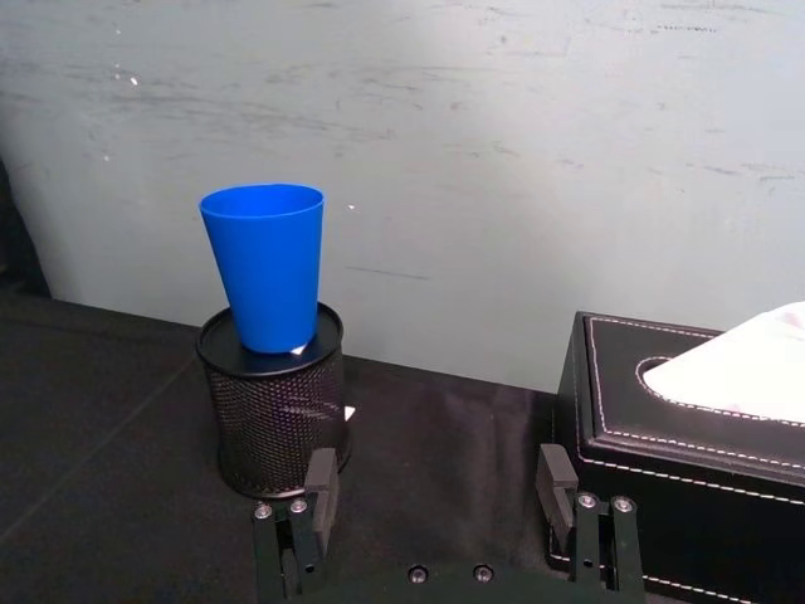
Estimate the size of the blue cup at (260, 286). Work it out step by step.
Real size ≈ 9.4 cm
Edges: (260, 184), (260, 351)
Apparent size = 351 - 184 = 167 px
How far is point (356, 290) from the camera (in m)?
0.73
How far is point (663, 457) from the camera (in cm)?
21.7
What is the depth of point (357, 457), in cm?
33.4
